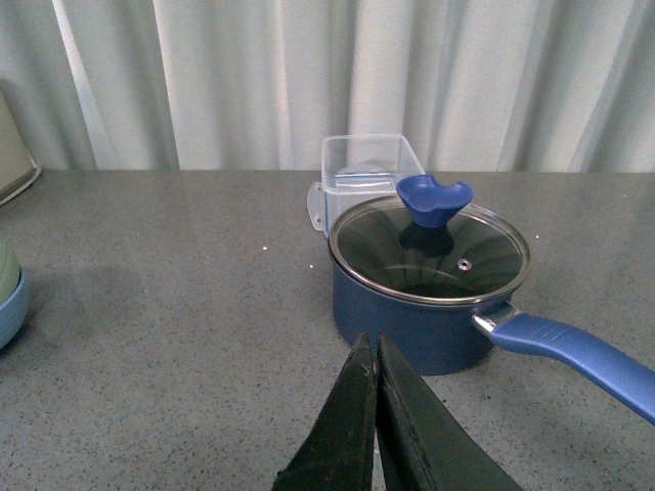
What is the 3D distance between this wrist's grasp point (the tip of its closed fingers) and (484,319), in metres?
0.219

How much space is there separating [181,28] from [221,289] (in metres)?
0.412

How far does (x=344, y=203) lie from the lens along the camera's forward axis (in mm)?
479

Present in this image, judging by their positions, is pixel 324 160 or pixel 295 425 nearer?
pixel 295 425

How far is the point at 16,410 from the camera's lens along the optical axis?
0.311m

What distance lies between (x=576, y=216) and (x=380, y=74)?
35.7 cm

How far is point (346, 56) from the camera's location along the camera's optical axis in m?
0.637

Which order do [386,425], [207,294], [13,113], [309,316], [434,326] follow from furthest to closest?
1. [13,113]
2. [207,294]
3. [309,316]
4. [434,326]
5. [386,425]

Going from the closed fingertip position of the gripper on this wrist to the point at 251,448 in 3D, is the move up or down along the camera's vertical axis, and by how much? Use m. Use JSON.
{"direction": "down", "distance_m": 0.117}

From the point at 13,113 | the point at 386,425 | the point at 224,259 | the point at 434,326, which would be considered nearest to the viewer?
the point at 386,425

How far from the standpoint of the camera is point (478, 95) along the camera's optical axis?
64.5 centimetres

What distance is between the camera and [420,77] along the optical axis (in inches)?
25.56

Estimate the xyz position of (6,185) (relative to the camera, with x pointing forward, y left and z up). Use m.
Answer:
(0.620, 0.493, 0.100)

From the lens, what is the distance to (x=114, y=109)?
0.660 meters

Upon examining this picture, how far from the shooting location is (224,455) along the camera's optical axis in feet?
0.919

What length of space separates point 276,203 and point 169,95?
0.831 feet

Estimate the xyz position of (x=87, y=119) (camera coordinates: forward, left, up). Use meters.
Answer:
(0.675, 0.402, 0.220)

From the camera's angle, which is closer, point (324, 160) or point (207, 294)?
point (207, 294)

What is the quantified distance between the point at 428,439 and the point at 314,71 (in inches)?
25.21

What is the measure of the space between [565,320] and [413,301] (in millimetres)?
211

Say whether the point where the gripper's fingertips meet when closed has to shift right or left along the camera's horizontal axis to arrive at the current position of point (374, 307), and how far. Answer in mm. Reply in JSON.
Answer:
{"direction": "right", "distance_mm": 27}

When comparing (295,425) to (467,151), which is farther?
(467,151)

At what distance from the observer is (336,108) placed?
0.672 meters

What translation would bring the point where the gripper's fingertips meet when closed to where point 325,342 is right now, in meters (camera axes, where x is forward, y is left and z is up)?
(0.270, 0.010, -0.061)

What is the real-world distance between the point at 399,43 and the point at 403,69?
0.124 ft

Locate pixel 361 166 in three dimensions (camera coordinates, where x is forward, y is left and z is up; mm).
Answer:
(701, -58, 145)

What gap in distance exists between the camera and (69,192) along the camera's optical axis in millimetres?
649
